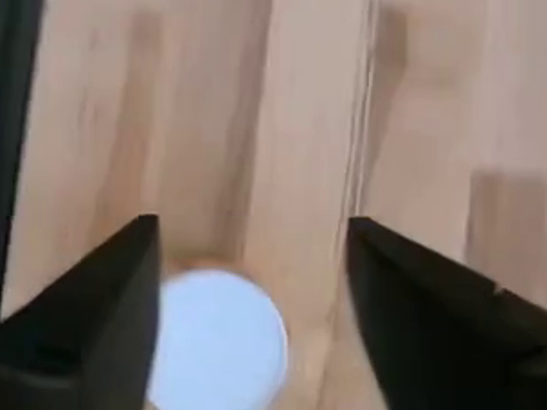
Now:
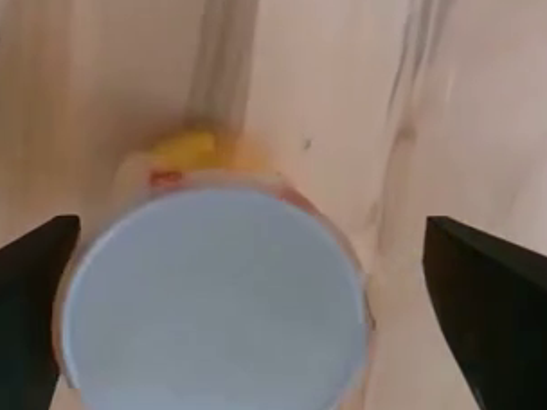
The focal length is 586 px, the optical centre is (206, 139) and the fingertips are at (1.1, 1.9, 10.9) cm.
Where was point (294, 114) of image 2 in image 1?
[275, 251]
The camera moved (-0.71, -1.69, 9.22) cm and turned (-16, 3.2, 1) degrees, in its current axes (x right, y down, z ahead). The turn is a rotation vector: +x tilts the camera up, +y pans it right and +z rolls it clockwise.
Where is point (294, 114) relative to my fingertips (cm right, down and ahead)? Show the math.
Match in image 1: (275, 251)
Lens distortion: small
With the camera's turn undone = (275, 251) rotated by (16, -3.2, -1) degrees = (242, 85)
Shift in x = 242 - 294 = -52 px
Pixels from centre = 242 - 206 = 36 px
Depth = (focal length × move right - pixels from centre × move ahead) / shift = (586 × (-0.71) - 36 × 9.22) / (-52) = (-416.06 - 331.92) / (-52) = -747.98 / (-52) = 14.4 cm
Right of the camera = (x - centre x) × depth / focal length = (294 - 206) × 14.4 / 586 = 2.2 cm
Down from the camera = (y - centre y) × depth / focal length = (114 - 139) × 14.4 / 586 = -0.6 cm
From the fingertips = (right, down, depth) - fingertips = (2.2, -0.6, 14.4) - (1.1, 1.9, 10.9) = (1.1, -2.5, 3.5) cm
Between the fingers? no
